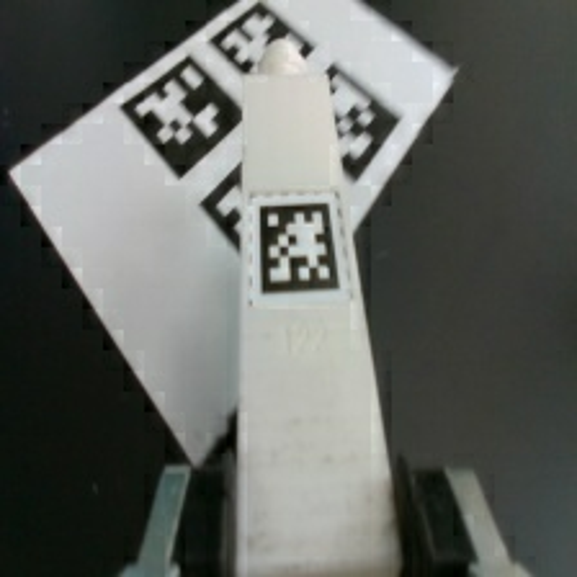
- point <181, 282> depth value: 17.0 cm.
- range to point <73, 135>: 20.3 cm.
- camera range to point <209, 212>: 18.8 cm.
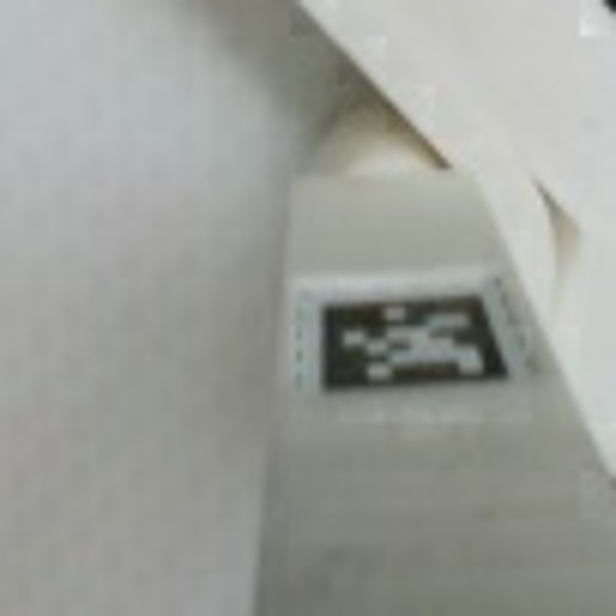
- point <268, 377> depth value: 19.4 cm.
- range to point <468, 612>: 7.3 cm.
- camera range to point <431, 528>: 8.0 cm.
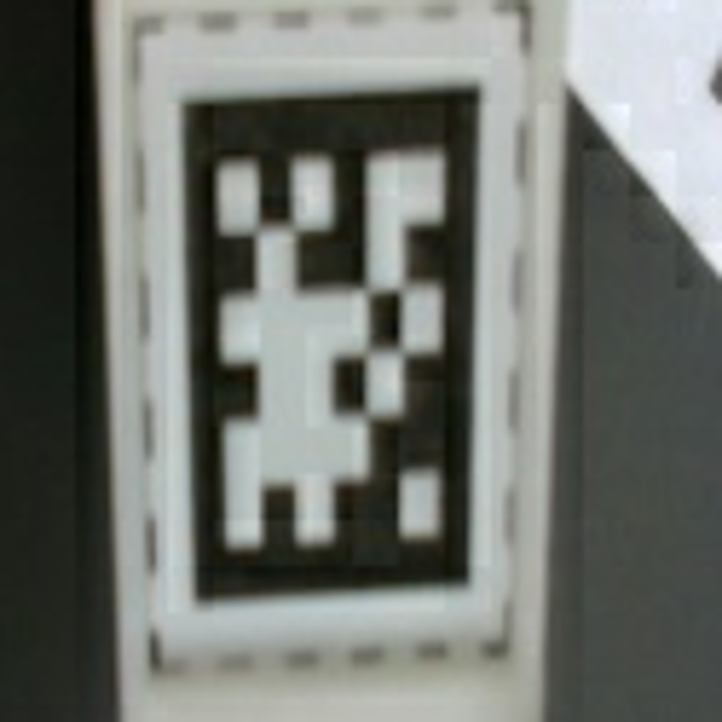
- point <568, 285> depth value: 14.0 cm.
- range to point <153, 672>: 6.9 cm.
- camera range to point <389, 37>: 6.5 cm.
